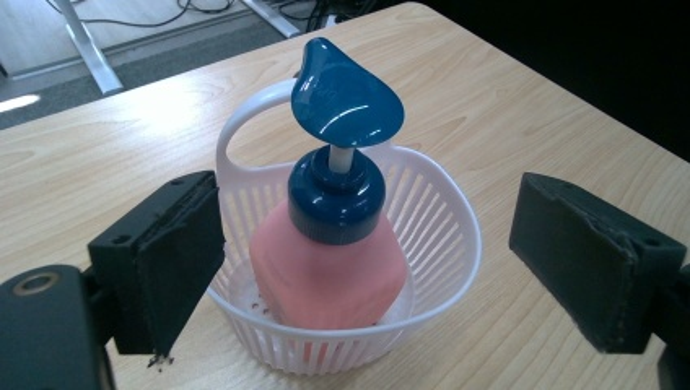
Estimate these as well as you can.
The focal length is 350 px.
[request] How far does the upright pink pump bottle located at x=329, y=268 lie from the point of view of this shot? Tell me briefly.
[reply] About 0.141 m from the camera.
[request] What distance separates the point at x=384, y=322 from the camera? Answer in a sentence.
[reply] That's 0.222 m.
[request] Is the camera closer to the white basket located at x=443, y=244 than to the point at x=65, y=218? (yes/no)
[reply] yes
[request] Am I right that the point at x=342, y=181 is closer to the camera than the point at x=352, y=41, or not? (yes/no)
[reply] yes
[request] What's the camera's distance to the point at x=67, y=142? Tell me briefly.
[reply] Roughly 0.301 m.
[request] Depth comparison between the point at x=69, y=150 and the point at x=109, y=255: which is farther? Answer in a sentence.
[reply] My answer is the point at x=69, y=150.
